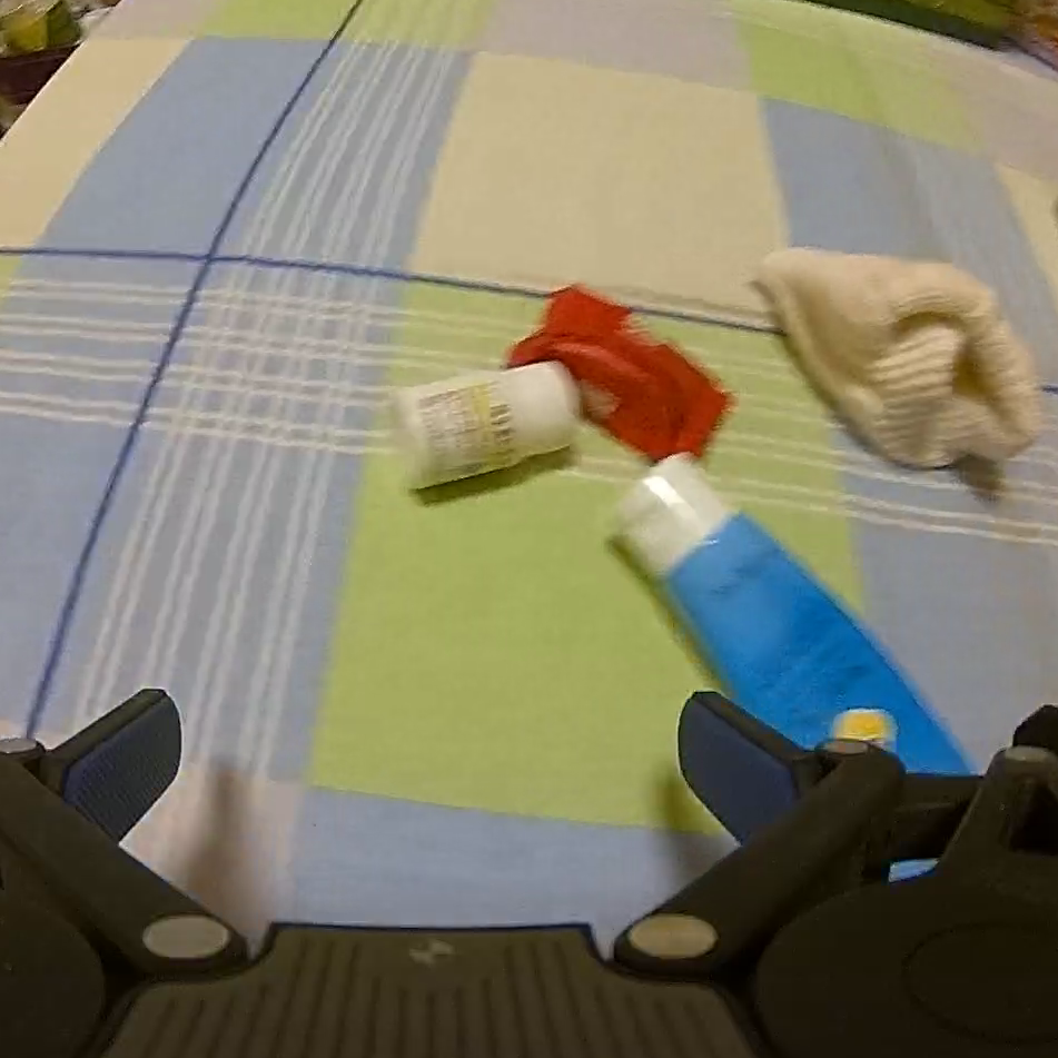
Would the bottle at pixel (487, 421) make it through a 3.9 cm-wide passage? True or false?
True
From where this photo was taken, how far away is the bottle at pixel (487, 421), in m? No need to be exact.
Approximately 0.22 m
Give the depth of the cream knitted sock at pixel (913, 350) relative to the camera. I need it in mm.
Approximately 220 mm
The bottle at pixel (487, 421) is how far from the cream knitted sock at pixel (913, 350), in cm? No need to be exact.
Approximately 13 cm
